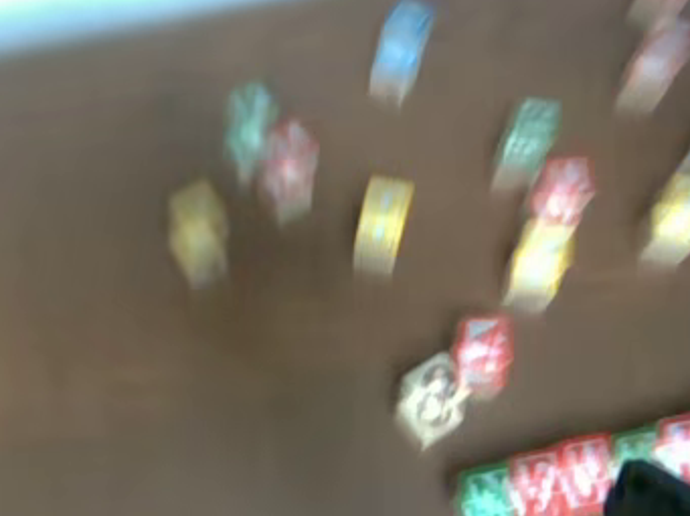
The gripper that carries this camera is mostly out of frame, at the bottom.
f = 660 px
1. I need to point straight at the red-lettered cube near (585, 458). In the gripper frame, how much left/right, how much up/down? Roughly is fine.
Right 17 centimetres and down 19 centimetres.
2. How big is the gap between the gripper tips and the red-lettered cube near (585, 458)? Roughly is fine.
33 centimetres.
